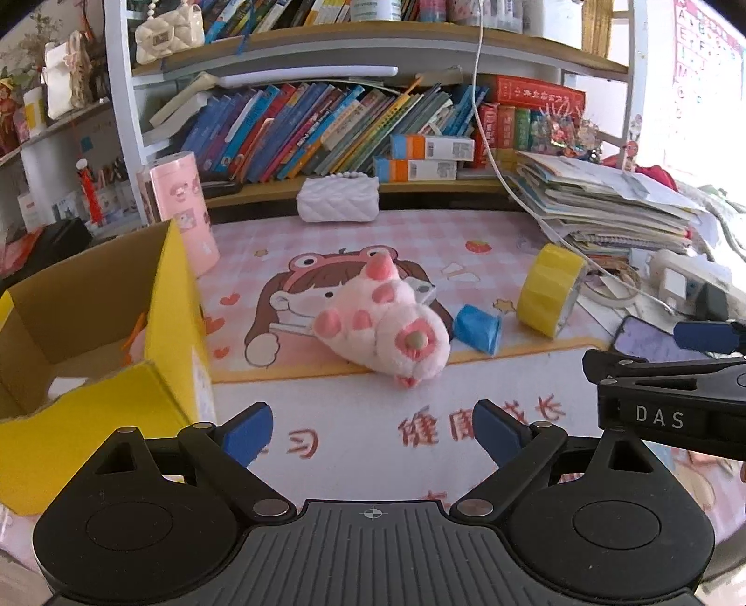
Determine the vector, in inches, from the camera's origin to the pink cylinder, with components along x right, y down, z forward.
[-9.2, -6.3, 13.5]
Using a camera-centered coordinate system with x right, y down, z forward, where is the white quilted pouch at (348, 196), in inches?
[-1.5, -7.1, 19.0]
